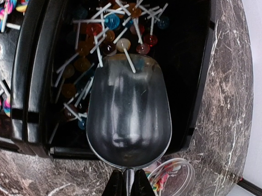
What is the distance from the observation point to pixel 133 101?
0.117 metres

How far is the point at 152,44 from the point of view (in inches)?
6.35

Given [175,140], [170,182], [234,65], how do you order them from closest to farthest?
1. [175,140]
2. [170,182]
3. [234,65]

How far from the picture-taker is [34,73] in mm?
68

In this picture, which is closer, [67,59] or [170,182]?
[67,59]

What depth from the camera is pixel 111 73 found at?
0.416ft

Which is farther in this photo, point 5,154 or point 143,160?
point 5,154

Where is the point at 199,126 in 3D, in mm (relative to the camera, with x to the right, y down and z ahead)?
(131, 55, 277)

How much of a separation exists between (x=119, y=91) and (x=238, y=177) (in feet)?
2.250

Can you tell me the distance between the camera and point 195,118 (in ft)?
0.382

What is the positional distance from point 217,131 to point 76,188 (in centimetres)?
30.8

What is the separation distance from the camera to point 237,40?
29.8 centimetres

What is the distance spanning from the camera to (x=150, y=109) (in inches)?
4.44

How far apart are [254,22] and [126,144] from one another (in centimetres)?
48.9

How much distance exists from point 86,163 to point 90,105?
0.120 meters

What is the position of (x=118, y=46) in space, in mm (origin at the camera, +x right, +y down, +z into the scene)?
(-13, -52, 149)

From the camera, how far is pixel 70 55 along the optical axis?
129mm

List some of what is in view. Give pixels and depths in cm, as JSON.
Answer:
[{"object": "tray", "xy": [36, 78], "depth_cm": 6.9}]
